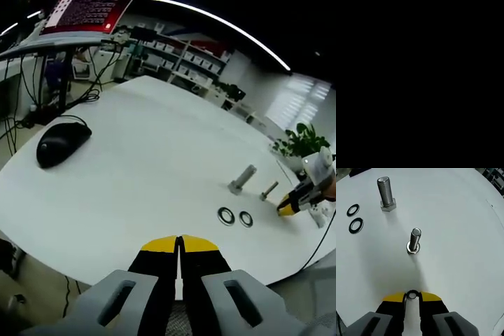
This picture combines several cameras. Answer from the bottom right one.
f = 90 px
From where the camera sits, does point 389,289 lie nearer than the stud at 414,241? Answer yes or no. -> no
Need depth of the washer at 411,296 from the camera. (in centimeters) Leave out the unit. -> 11.9
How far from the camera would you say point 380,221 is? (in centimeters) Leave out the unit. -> 13.7
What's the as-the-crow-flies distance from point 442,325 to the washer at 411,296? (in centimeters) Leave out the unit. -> 8.1
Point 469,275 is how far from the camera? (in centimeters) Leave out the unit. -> 14.2
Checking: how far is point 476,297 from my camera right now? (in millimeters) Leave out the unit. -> 136
